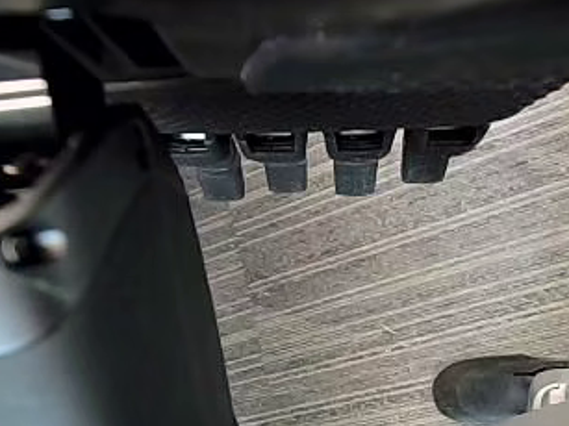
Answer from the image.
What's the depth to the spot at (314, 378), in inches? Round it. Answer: 26 inches
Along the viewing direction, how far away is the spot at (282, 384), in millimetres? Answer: 683 millimetres
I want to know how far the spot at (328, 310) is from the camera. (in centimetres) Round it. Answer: 67 centimetres
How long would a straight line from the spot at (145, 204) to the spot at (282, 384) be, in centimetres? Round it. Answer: 66 centimetres
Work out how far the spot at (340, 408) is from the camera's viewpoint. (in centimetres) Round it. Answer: 64 centimetres
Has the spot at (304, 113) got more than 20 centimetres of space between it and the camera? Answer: no
